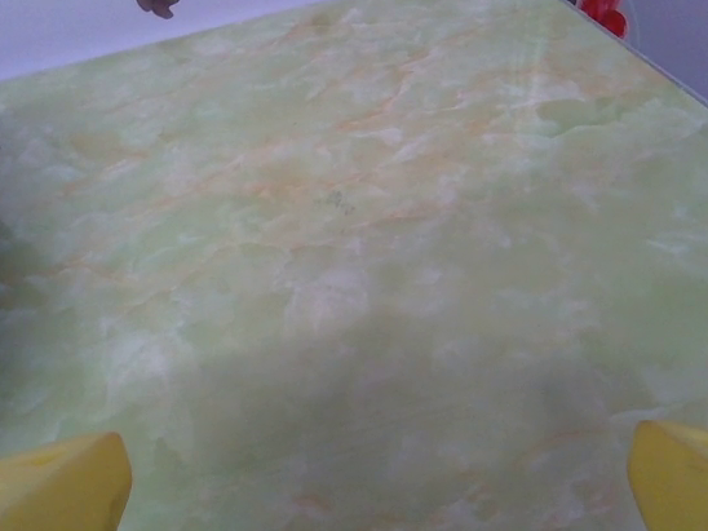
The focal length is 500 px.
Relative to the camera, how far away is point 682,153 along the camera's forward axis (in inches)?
8.66

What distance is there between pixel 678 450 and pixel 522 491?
74 millimetres

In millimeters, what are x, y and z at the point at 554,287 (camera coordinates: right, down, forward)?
(75, 8, 185)

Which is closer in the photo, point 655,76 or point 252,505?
point 252,505

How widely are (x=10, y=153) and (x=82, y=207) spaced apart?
0.282ft

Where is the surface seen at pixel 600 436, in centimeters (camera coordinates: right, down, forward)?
(7.4, 5.1, 14.9)

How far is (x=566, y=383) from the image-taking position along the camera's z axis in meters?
0.16

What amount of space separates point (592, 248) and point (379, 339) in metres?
0.09

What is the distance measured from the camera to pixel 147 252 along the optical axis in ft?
0.75

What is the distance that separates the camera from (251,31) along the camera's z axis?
14.16 inches

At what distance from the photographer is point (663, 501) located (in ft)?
0.27

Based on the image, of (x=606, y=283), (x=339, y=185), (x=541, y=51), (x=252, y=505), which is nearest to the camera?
(x=252, y=505)

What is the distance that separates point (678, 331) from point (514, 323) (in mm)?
54

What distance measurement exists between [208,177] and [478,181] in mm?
134

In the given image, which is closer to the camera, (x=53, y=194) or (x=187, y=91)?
(x=53, y=194)

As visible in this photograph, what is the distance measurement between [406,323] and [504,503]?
67 millimetres

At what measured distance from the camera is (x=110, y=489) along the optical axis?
0.300ft

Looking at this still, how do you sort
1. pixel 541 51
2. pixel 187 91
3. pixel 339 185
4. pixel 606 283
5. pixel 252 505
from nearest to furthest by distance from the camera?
pixel 252 505 < pixel 606 283 < pixel 339 185 < pixel 541 51 < pixel 187 91

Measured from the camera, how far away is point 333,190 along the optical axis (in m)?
0.24

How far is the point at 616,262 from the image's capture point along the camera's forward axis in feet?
0.62

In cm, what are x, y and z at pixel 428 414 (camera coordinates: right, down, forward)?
(2.4, 4.8, 16.2)

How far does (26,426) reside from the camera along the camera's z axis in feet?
0.59
